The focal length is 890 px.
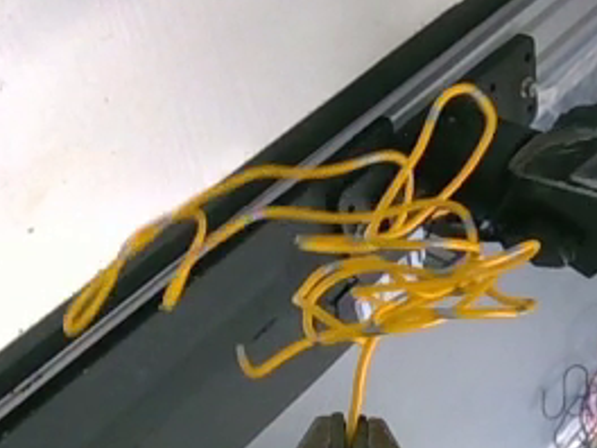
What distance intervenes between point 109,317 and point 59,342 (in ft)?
0.090

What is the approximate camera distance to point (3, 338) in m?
0.393

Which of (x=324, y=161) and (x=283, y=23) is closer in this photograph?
(x=283, y=23)

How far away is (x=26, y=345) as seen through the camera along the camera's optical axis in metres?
0.403

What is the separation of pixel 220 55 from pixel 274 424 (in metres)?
0.236

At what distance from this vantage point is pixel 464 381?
0.713 m

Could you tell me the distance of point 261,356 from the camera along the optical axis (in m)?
0.514

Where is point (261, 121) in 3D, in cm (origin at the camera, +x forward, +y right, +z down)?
(46.0, -1.8, -5.1)

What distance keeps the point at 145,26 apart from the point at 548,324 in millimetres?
521

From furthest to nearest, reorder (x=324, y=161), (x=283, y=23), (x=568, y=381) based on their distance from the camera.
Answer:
(x=568, y=381) > (x=324, y=161) > (x=283, y=23)

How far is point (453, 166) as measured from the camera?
0.530 meters

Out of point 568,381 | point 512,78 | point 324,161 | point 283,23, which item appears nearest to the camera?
point 283,23

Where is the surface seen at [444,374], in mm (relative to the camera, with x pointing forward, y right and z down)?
(684, 115, 118)

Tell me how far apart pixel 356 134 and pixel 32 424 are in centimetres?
23.6

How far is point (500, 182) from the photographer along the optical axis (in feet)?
1.680

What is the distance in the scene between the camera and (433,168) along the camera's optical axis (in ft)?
1.773

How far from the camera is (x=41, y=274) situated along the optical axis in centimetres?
39.7

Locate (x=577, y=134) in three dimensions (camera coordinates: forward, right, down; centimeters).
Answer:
(18.5, 5.9, -1.9)

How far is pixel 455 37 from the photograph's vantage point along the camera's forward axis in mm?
554

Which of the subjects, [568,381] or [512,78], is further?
[568,381]

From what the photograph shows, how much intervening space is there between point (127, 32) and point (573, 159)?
0.798 feet

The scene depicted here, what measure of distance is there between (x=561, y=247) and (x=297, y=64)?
172 mm
